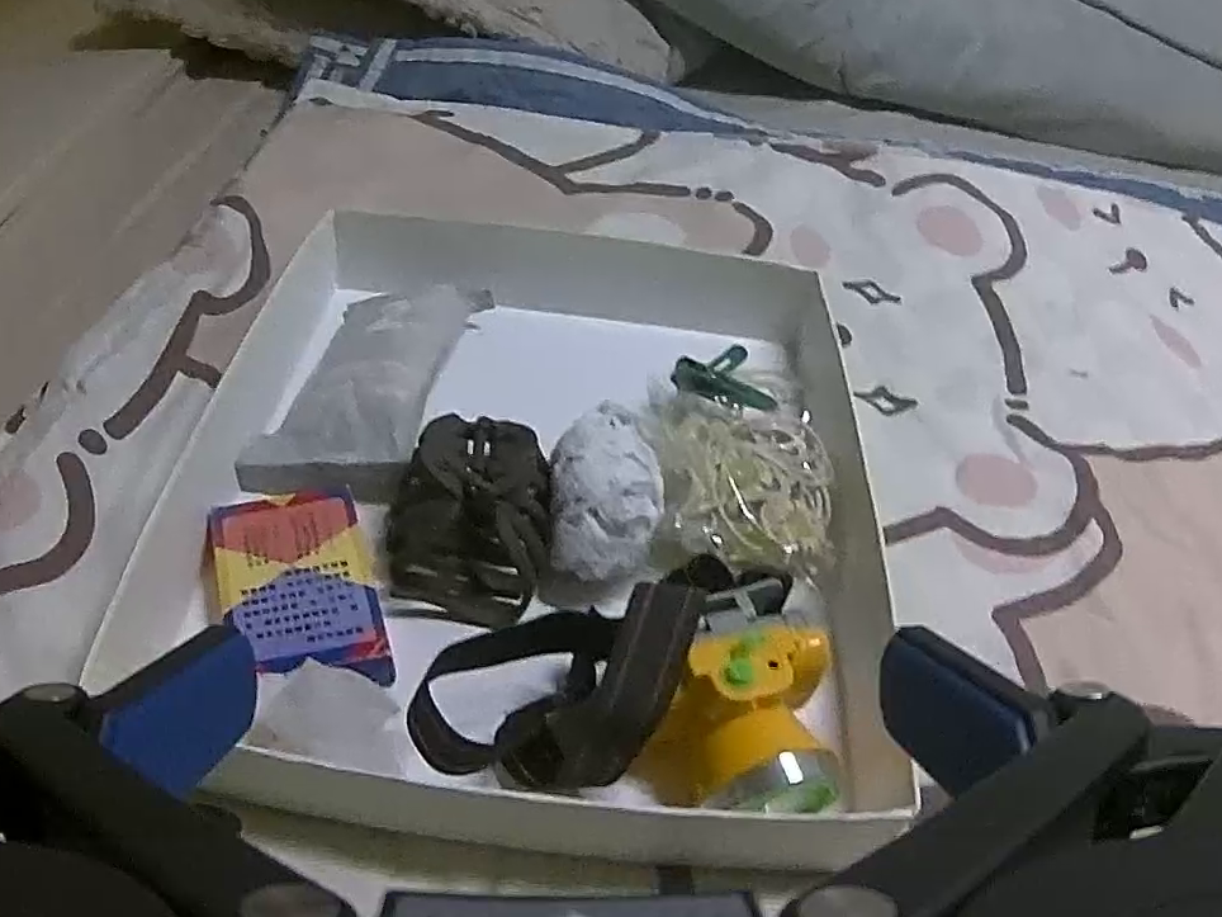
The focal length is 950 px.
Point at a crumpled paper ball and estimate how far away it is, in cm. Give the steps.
Location: (609, 511)
Opposite edges: (553, 493), (662, 491)
Size in the image = √((662 − 553)² + (493 − 491)²) = 109 px
Real size ≈ 4.3 cm
Depth = focal length × real size ÷ size in the image = 950 × 4.3 ÷ 109 = 37.5 cm
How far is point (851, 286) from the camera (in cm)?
56.8
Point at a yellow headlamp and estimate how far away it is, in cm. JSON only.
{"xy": [748, 702], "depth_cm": 28.9}
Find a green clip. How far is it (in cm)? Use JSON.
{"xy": [716, 378], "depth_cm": 44.5}
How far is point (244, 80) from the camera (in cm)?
75.9
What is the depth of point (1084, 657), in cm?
35.5
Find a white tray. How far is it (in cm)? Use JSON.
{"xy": [571, 835], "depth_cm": 27.6}
